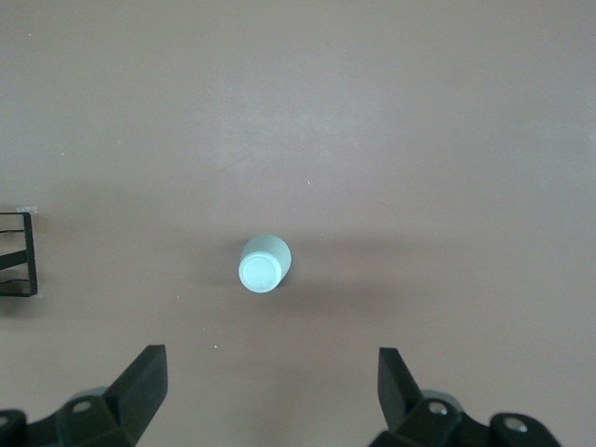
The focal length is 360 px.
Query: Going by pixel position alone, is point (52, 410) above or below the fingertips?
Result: Below.
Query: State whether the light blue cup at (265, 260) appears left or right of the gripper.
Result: Left.
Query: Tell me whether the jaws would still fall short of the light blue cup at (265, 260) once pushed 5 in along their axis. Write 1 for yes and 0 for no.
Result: 1
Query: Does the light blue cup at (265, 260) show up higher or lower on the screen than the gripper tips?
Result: Higher.
